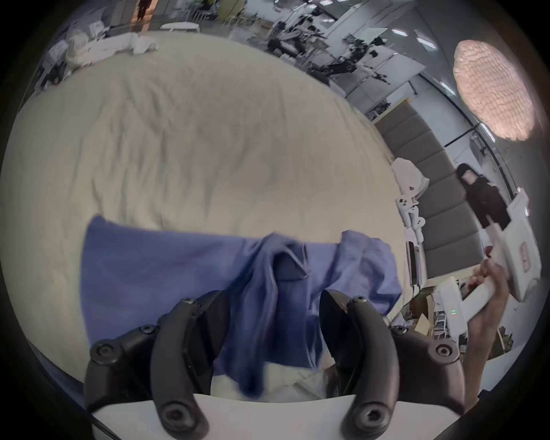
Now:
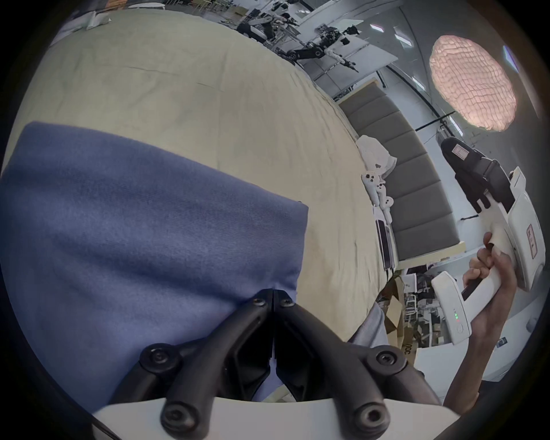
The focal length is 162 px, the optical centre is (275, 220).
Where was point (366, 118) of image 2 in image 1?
[401, 139]
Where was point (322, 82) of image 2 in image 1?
[356, 96]
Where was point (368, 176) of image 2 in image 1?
[401, 201]
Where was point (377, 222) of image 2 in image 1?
[407, 242]
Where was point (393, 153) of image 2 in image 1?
[425, 174]
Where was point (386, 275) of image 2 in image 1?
[411, 291]
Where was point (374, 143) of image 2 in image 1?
[408, 165]
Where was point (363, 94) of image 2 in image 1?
[397, 114]
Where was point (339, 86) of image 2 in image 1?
[373, 100]
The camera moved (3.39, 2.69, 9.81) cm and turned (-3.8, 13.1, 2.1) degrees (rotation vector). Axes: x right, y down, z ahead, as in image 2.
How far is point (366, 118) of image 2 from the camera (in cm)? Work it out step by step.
Match in image 1: (401, 139)
Lens distortion: too large to triangulate
Depth ≈ 76.8 cm
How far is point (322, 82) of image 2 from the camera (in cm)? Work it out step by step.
Match in image 1: (356, 96)
Lens distortion: too large to triangulate
Depth ≈ 225.8 cm
